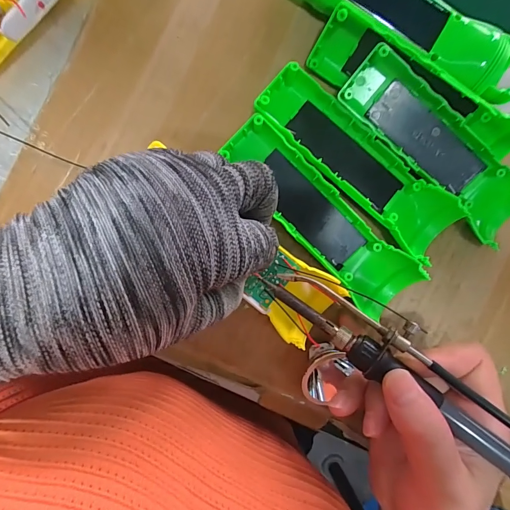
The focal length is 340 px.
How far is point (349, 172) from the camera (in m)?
0.229
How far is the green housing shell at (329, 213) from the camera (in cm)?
23.9
